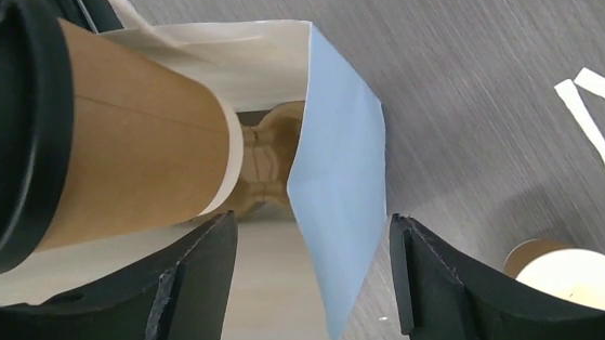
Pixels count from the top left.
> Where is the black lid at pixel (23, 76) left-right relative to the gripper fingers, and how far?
73 millimeters to the left.
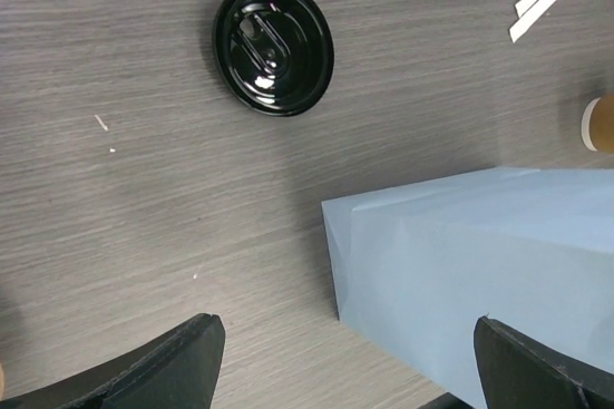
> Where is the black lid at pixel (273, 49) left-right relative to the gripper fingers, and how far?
56 millimeters to the left.
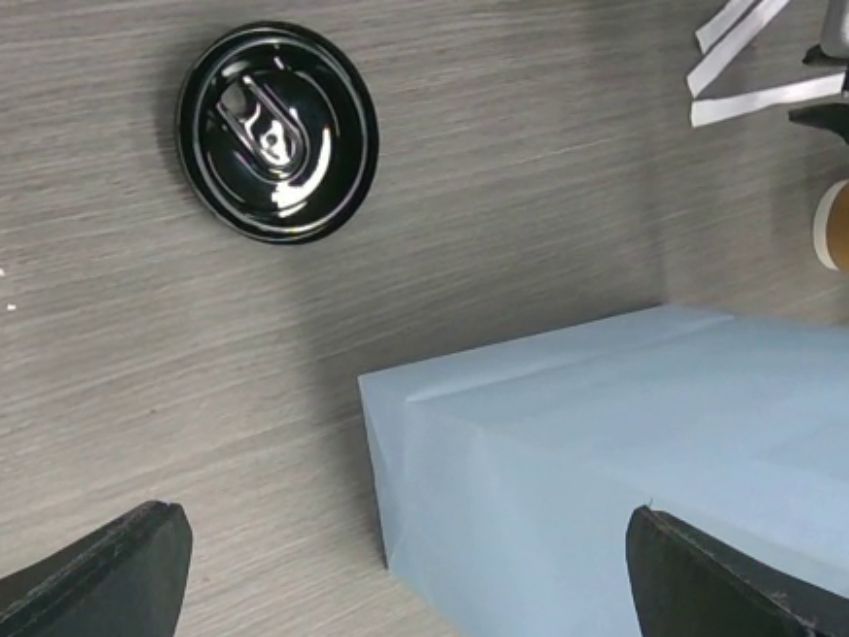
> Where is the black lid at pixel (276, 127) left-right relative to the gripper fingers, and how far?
59 millimeters to the left.
